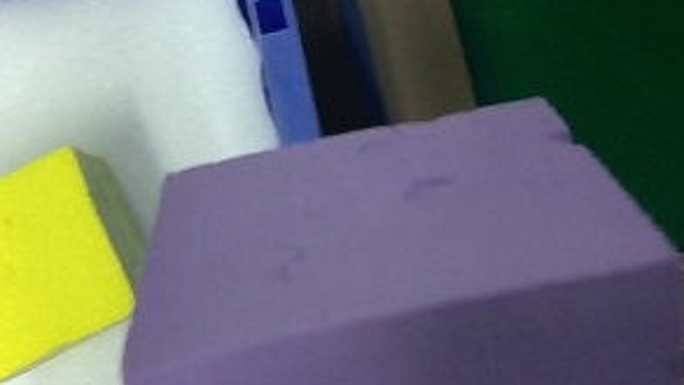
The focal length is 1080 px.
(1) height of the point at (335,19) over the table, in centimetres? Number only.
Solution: 0.0
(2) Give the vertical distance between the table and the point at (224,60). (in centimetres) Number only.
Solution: 3.0
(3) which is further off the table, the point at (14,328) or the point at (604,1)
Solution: point at (14,328)
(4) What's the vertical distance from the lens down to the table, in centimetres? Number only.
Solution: 43.6
